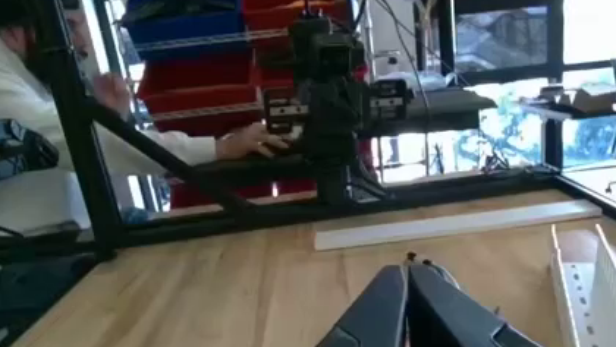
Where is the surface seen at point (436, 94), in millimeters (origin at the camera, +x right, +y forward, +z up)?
(296, 1087, 181)

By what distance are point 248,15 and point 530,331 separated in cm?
180.1

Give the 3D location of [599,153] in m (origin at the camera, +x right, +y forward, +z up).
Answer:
(1.796, 2.769, 0.133)

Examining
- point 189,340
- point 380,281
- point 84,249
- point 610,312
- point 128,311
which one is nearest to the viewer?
point 380,281

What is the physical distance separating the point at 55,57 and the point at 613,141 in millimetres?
2991

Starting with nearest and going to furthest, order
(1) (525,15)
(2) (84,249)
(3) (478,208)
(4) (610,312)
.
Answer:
(4) (610,312), (3) (478,208), (2) (84,249), (1) (525,15)

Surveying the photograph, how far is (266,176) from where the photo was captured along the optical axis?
86.8 centimetres

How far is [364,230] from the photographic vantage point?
0.669 metres

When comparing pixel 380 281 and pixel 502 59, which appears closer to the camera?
pixel 380 281

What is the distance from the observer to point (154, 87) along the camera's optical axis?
2.076 meters

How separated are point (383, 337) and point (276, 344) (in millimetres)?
391

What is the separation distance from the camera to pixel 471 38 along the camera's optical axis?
3.241 metres

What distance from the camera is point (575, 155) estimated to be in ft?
9.249

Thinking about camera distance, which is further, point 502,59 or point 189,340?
point 502,59

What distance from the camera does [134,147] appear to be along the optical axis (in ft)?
2.611

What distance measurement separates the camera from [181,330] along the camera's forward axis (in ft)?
1.598

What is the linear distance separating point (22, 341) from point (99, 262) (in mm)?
206

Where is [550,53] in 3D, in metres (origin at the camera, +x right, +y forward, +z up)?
(1.686, 3.204, 0.839)

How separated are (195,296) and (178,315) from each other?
40 millimetres

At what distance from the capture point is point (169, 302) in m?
0.556

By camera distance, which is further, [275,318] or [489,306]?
[275,318]

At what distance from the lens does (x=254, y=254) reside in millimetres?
652

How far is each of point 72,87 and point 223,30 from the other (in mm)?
1373
